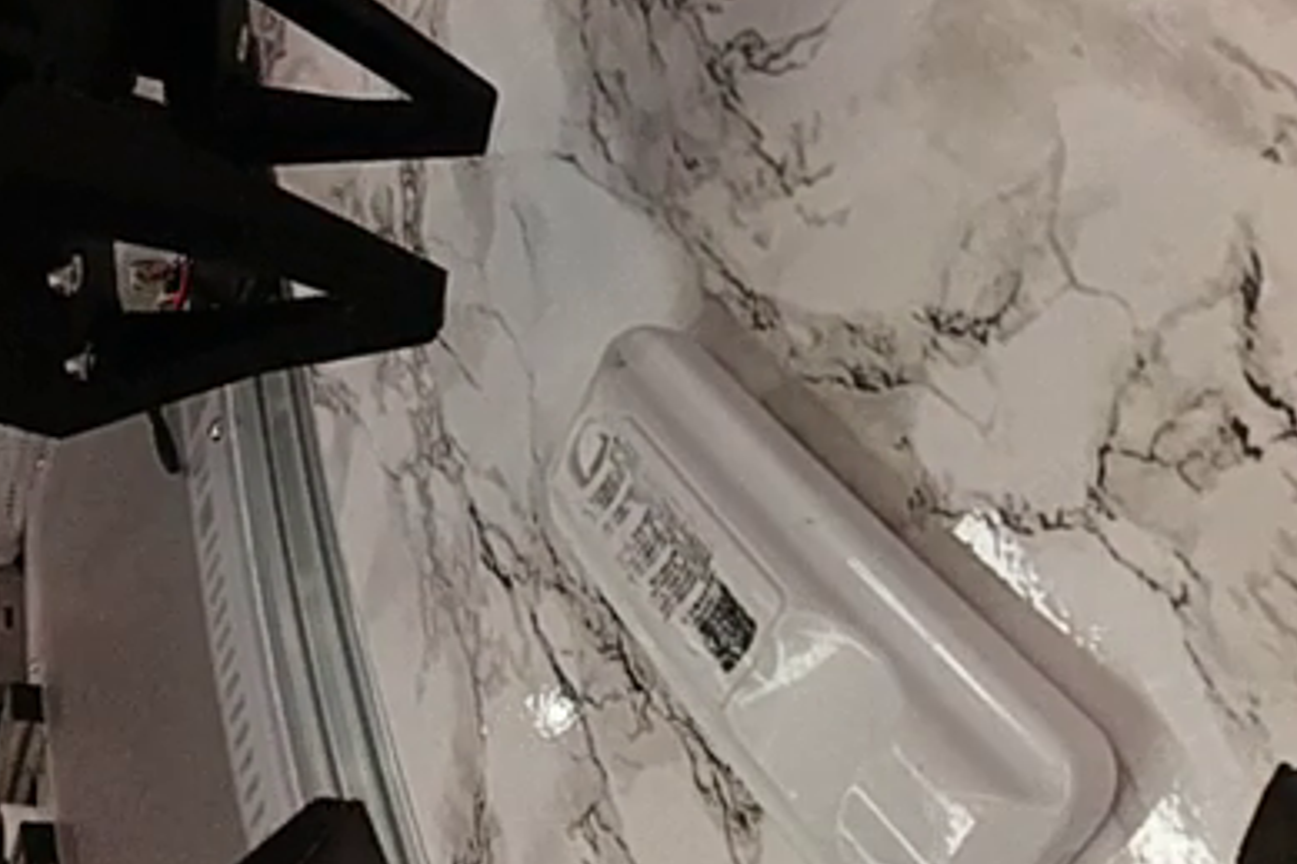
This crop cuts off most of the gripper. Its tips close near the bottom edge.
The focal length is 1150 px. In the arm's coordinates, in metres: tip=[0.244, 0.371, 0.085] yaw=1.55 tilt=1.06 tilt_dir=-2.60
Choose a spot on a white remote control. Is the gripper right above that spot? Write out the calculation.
White remote control: at (935, 775)
Spot straight below the gripper: (1174, 785)
Offset right in the image ≈ -0.027 m
Offset up in the image ≈ 0.003 m
Image right, in the arm's axes = (cos(yaw), sin(yaw)) = (cos(1.55), sin(1.55)) = (0.021, 1.000)
Image up, in the arm's axes = (-sin(yaw), cos(yaw)) = (-1.000, 0.021)
Move = offset right × image right + offset up × image up = -0.027 × (0.021, 1.000) + 0.003 × (-1.000, 0.021) = (-0.004, -0.027) m
Goal = tip + move = (0.244, 0.371) + (-0.004, -0.027) = (0.240, 0.344) m
Length of the move = √((-0.004)² + (-0.027)²) = 0.027 m
Lined up (within 0.02 m)? 0.027 ≥ 0.02, so no
